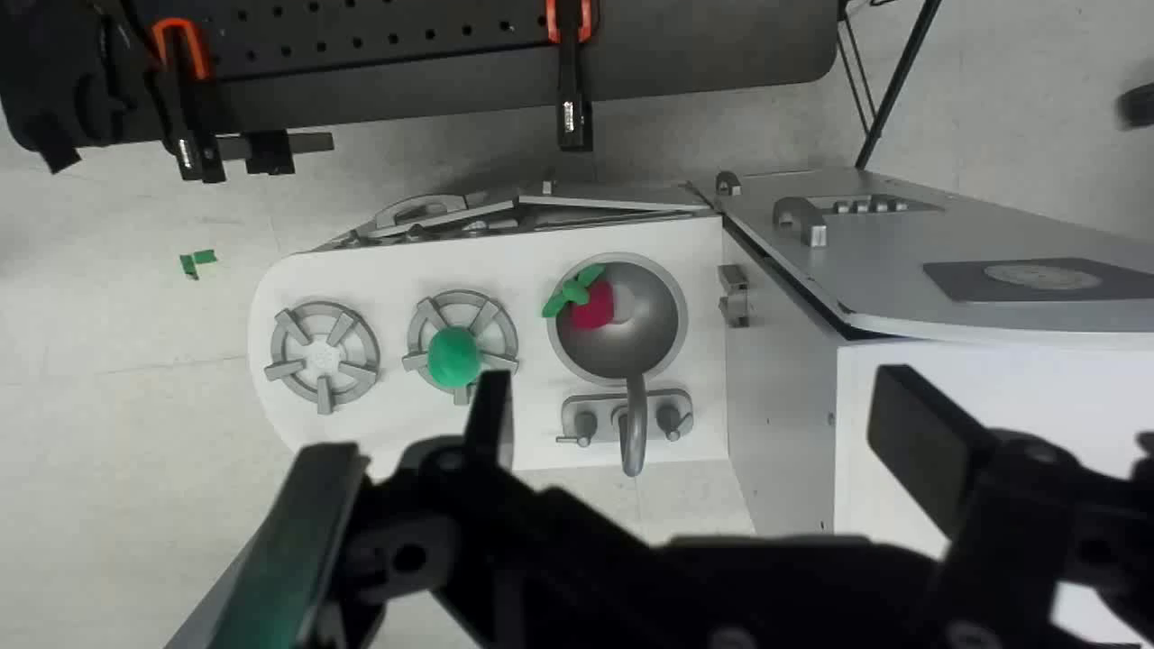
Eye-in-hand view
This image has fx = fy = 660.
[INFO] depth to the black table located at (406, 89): 54.5 cm
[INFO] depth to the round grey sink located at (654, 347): 77.4 cm
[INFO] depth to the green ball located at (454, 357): 71.3 cm
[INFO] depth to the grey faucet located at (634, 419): 62.7 cm
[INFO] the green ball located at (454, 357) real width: 6.1 cm
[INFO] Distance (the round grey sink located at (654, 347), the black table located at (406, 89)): 39.3 cm
